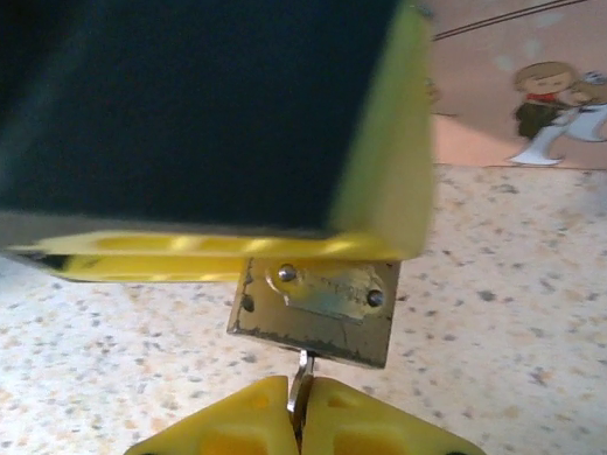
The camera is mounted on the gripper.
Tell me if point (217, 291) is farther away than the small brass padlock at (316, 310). yep
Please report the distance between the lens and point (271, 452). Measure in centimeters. about 6.5 centimeters
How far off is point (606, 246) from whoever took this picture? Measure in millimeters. about 124 millimeters
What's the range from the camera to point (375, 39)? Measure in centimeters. about 6.0 centimeters
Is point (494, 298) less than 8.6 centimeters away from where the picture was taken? nope
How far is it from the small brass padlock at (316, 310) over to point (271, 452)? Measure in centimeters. about 2.4 centimeters
